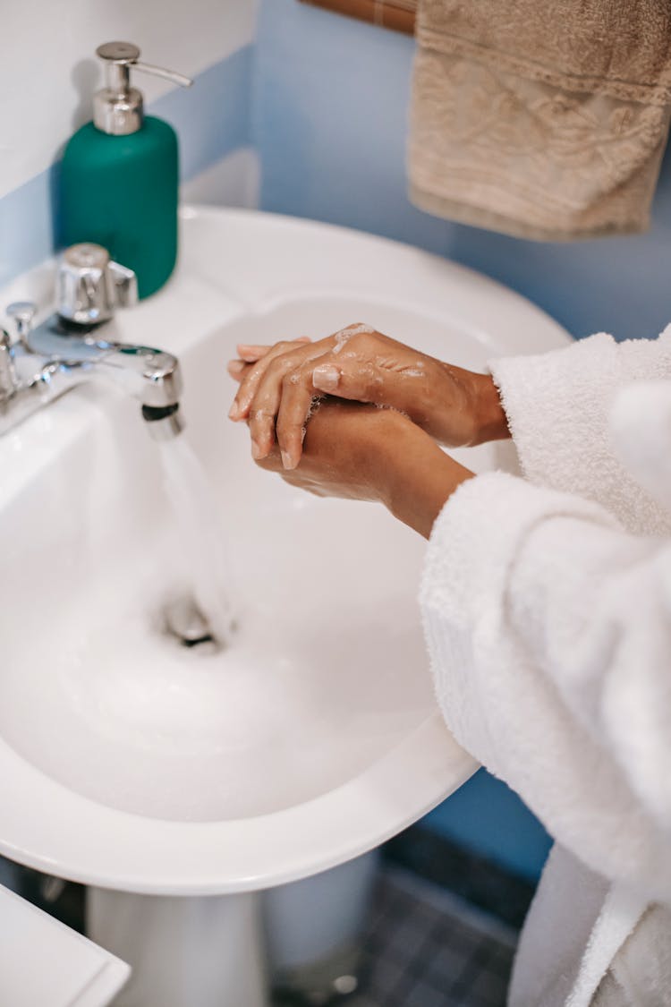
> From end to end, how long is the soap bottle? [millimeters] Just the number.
172
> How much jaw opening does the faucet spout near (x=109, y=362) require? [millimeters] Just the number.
25
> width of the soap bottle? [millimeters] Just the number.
78
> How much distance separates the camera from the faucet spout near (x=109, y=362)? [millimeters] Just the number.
1023
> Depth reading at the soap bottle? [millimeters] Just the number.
1064
